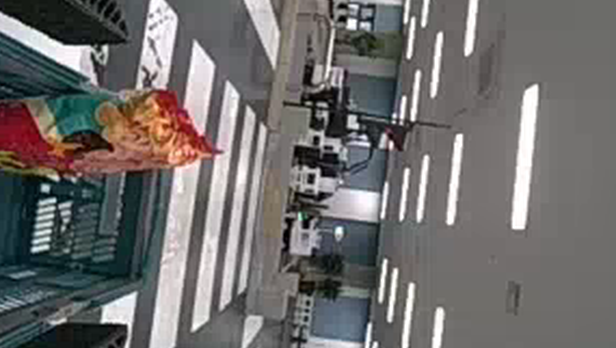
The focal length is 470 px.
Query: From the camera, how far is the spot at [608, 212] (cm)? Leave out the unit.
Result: 275
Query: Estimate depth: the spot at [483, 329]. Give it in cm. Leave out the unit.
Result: 460
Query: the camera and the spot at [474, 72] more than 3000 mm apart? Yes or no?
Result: Yes
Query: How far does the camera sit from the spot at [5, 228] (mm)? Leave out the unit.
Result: 516
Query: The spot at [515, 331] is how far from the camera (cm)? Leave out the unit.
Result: 382
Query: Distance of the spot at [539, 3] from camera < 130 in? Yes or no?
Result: No
